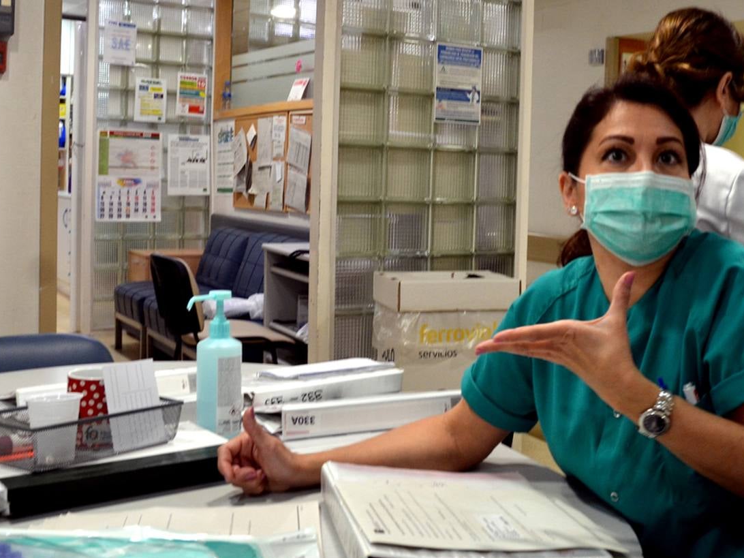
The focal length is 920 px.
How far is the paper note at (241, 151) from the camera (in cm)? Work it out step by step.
Edges: (240, 128), (239, 172)
True span ≈ 35.2 cm
Apparent span = √((240 - 239)² + (172 - 128)²) = 44 px
Distance from the camera = focal length × true span / apparent span = 920 × 35.2 / 44 = 736.0 cm
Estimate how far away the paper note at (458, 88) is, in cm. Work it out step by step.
Edges: (460, 44), (457, 123)
True span ≈ 32.6 cm
Apparent span = √((460 - 457)² + (123 - 44)²) = 79 px
Distance from the camera = focal length × true span / apparent span = 920 × 32.6 / 79 = 379.6 cm
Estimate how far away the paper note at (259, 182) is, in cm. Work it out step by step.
Edges: (259, 166), (259, 195)
True span ≈ 21.5 cm
Apparent span = 195 - 166 = 29 px
Distance from the camera = focal length × true span / apparent span = 920 × 21.5 / 29 = 682.1 cm
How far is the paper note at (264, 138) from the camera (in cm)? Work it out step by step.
Edges: (264, 117), (264, 165)
True span ≈ 35.6 cm
Apparent span = 165 - 117 = 48 px
Distance from the camera = focal length × true span / apparent span = 920 × 35.6 / 48 = 682.3 cm
